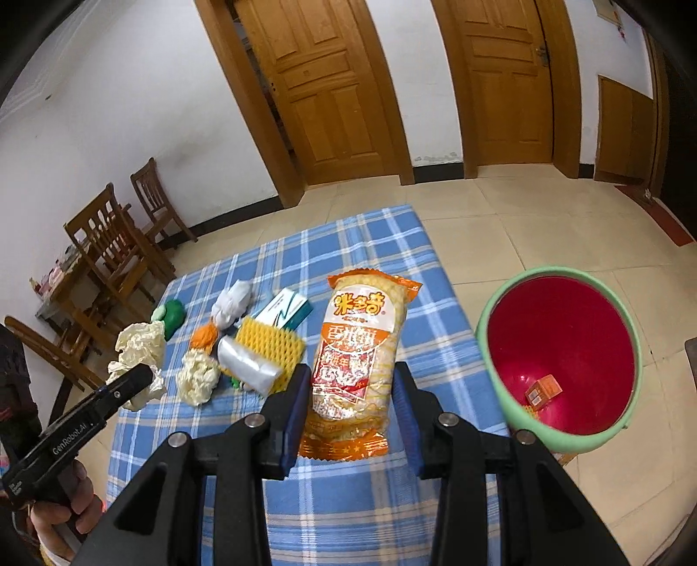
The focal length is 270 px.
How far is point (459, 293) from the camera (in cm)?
98.3
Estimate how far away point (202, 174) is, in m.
1.720
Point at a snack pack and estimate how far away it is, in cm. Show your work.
Position in the image: (366, 309)
Edges: (315, 358), (392, 372)
Apparent size = sqrt((392 - 315)^2 + (372 - 358)^2) = 78 px
Real size ≈ 3.4 cm
Distance = focal length * real size / apparent size = 270 * 3.4 / 78 = 11.8 cm
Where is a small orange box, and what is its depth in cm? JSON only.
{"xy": [545, 388], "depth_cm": 36.1}
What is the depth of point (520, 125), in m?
1.343
